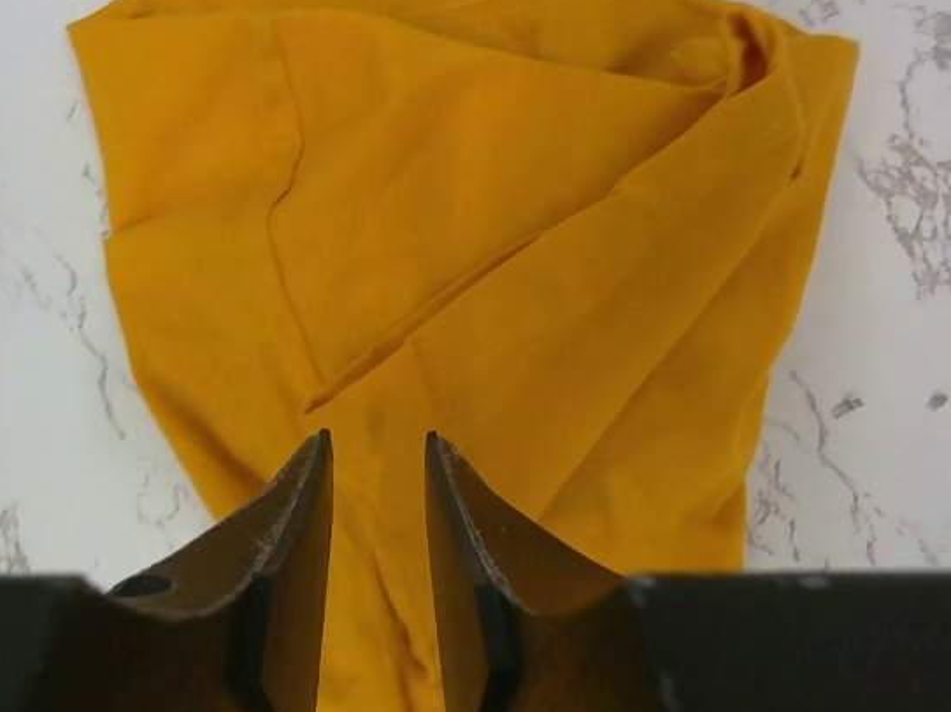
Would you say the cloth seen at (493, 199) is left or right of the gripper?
Right
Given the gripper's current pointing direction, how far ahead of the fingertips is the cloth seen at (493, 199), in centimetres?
8.6 centimetres
